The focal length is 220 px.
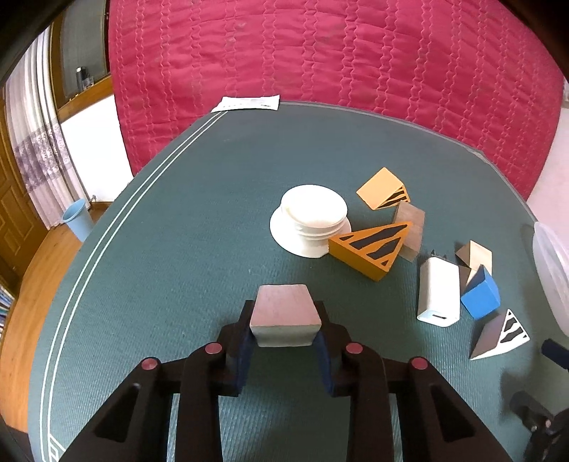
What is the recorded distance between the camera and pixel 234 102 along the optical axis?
41.6 centimetres

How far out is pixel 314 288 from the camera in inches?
5.55

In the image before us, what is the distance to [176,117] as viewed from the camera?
512mm

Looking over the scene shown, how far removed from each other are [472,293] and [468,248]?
43mm

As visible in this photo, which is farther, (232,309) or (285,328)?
(232,309)

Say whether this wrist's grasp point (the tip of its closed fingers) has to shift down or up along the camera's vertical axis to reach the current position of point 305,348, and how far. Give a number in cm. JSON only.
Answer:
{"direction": "down", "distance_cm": 2.2}

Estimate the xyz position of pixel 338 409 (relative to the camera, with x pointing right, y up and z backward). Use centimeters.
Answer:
(2.8, -8.6, -9.2)

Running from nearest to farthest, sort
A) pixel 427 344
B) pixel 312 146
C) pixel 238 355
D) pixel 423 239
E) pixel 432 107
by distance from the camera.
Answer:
pixel 238 355
pixel 427 344
pixel 423 239
pixel 312 146
pixel 432 107

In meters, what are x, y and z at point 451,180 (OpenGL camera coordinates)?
(0.259, 0.109, -0.259)

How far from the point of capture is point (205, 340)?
0.377 feet

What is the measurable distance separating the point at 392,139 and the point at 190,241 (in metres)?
0.372

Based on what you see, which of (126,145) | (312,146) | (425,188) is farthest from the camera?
(126,145)

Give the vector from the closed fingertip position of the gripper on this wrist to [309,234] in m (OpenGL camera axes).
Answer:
(0.016, 0.045, -0.017)

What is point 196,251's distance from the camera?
0.157 m

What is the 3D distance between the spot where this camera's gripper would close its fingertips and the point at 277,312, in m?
0.033

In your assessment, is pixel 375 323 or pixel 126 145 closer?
pixel 375 323

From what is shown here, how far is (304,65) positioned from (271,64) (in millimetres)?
82

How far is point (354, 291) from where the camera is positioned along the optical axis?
0.140m

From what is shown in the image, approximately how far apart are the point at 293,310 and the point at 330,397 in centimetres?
5.5

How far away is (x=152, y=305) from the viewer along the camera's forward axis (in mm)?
126

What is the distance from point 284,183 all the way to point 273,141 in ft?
0.368

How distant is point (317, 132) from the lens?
0.315 m

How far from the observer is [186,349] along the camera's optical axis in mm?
110

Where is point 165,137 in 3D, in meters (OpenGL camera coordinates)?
(-0.387, 0.361, -0.560)

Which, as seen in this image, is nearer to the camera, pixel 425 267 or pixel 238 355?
pixel 238 355

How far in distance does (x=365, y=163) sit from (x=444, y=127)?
48.9 cm

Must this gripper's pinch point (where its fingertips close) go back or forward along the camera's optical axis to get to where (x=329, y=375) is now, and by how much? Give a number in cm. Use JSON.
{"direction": "back", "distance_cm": 6.3}
